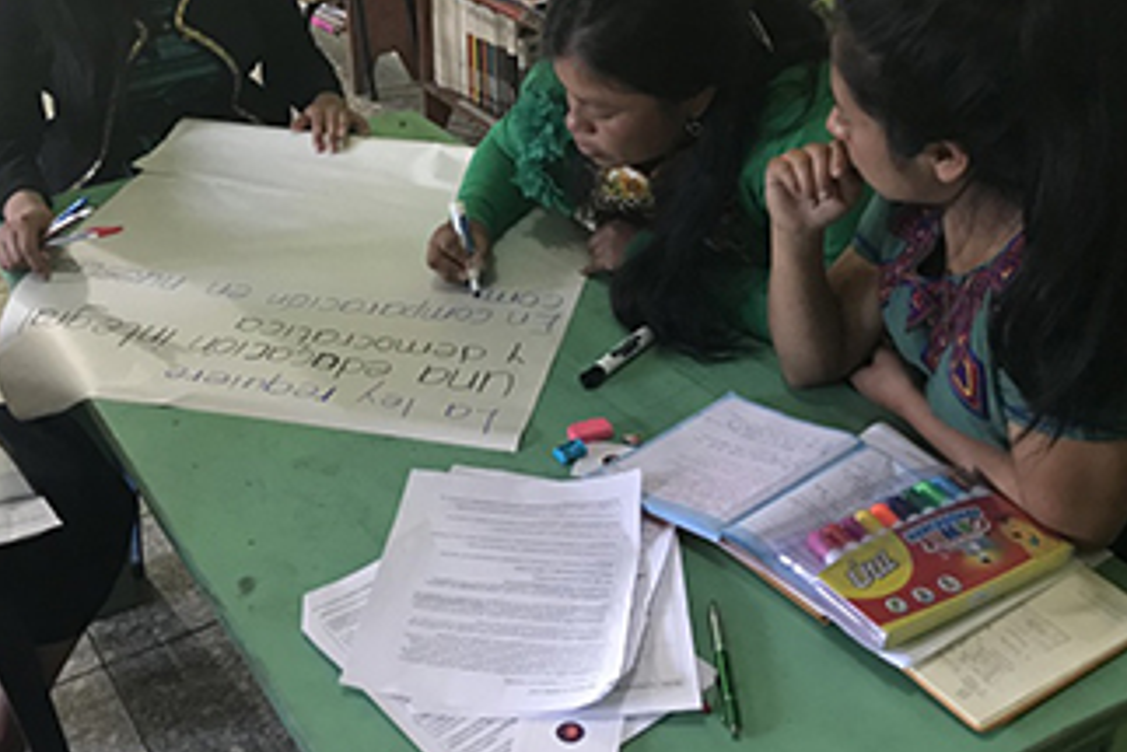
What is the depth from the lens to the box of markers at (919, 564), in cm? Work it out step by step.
Edges: (724, 539), (1071, 556)
Real size across the line of sight: about 25.0 cm
Size in the image = sqrt((1071 - 724)^2 + (556 - 539)^2) = 347 px
Focal length: about 1360 px
Distance from the camera = focal length * real size / size in the image = 1360 * 25.0 / 347 = 98.0 cm
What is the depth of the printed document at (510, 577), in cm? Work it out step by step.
Edges: (370, 591), (636, 591)
Real size across the line of sight: about 19.4 cm
Size in the image = 636 - 370 = 266 px
Distance from the camera = focal length * real size / size in the image = 1360 * 19.4 / 266 = 99.2 cm
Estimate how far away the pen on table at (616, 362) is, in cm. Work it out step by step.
Edges: (582, 387), (652, 330)
Real size across the line of sight: about 8.5 cm
Size in the image = sqrt((652 - 582)^2 + (387 - 330)^2) = 90 px
Distance from the camera = focal length * real size / size in the image = 1360 * 8.5 / 90 = 128.4 cm
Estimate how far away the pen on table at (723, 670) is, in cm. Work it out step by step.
Edges: (711, 602), (735, 738)
Real size across the line of sight: about 9.3 cm
Size in the image = sqrt((735 - 711)^2 + (738 - 602)^2) = 138 px
Distance from the camera = focal length * real size / size in the image = 1360 * 9.3 / 138 = 91.7 cm
